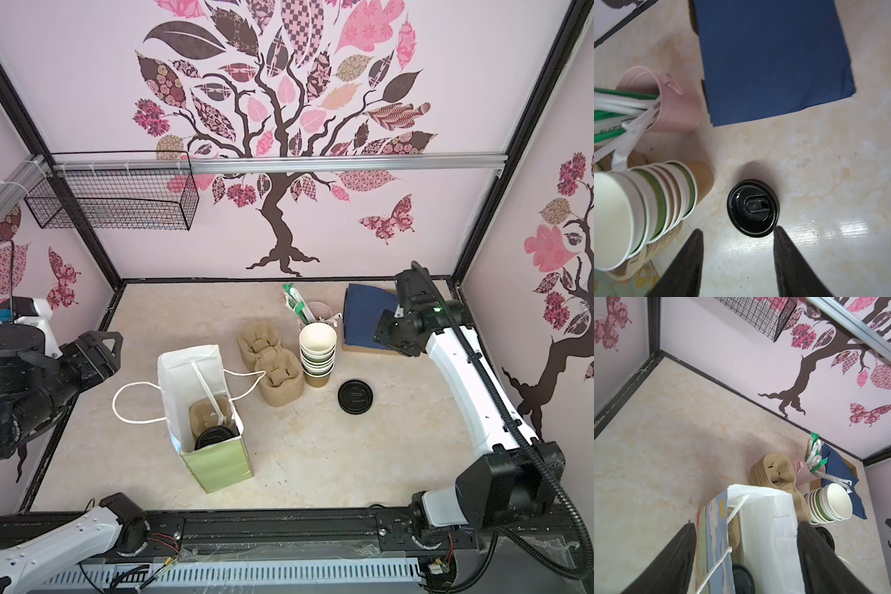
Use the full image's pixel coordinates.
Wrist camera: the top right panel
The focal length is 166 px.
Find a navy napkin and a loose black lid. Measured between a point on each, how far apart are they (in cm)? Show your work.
Navy napkin: pixel (774, 58), depth ≈ 24.1 cm
Loose black lid: pixel (753, 207), depth ≈ 29.5 cm
Offset in the image plane ≈ 22.1 cm
Depth offset = 29.5 - 24.1 = 5.4 cm
Distance = √(offset in the image plane² + depth offset²) = √(22.1² + 5.4²) = 22.8 cm
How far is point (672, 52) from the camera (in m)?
0.365
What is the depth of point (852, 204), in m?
0.265
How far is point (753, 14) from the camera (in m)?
0.244
